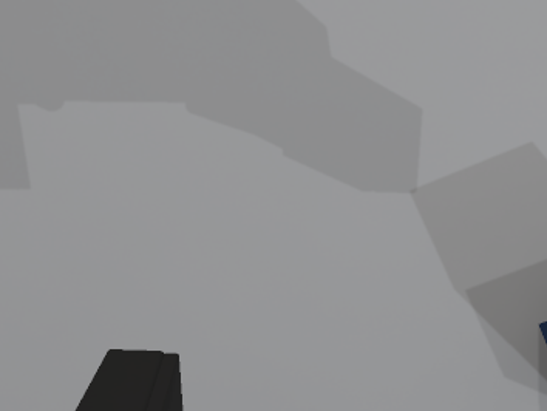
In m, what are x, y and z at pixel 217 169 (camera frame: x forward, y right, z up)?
(0.153, -0.010, 0.007)

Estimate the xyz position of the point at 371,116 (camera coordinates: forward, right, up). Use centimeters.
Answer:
(14.7, 1.8, 1.6)

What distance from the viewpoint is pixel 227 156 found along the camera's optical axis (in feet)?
0.499

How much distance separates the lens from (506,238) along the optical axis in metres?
0.157

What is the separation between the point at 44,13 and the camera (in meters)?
0.142

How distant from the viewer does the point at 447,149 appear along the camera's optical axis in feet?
0.489

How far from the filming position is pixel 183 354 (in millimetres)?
173

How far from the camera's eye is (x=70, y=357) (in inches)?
6.89

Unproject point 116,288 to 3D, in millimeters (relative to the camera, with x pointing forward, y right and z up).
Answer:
(167, -31, -16)

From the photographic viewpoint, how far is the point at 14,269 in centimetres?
16.6

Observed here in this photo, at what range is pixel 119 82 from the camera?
14.7cm

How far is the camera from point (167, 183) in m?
0.155
